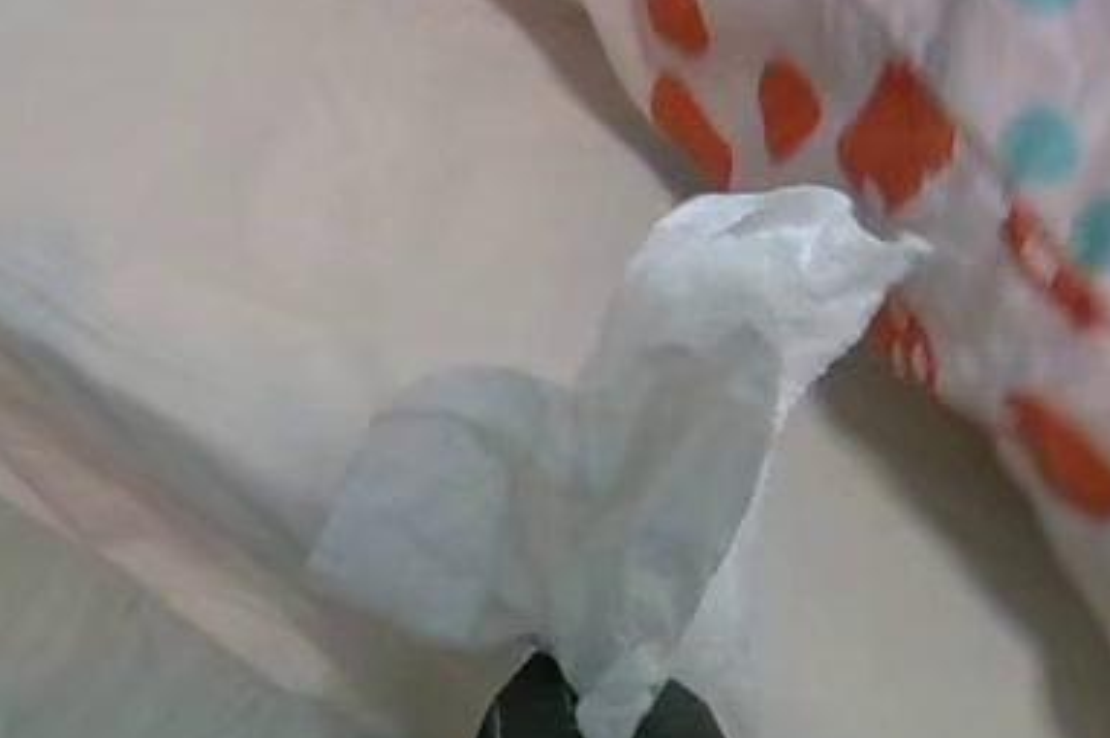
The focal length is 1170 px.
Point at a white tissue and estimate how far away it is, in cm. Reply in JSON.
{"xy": [515, 507], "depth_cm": 10.7}
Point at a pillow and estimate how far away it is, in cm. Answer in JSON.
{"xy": [1102, 71], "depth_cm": 17.9}
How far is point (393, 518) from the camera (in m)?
0.12
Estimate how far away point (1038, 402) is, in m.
0.20
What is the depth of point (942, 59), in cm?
19.9
